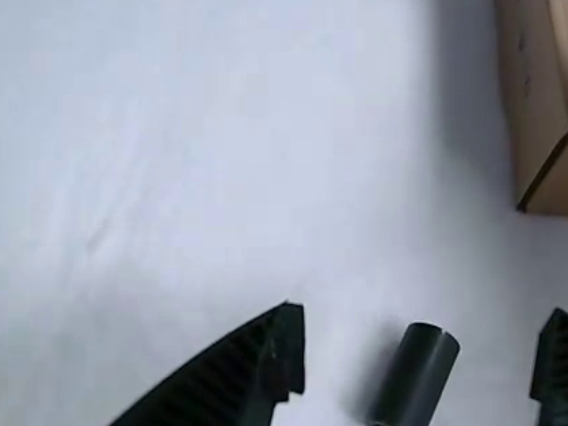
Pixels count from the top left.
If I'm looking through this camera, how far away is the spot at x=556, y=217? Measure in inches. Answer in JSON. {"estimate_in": 8.9}
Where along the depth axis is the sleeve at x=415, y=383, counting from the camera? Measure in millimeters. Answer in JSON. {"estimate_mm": 177}
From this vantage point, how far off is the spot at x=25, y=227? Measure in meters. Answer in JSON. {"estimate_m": 0.208}
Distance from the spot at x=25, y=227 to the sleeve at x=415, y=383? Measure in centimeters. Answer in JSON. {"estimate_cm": 13.5}
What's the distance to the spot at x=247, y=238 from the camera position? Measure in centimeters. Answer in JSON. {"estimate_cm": 21.2}
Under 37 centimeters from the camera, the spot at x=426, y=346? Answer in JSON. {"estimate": true}
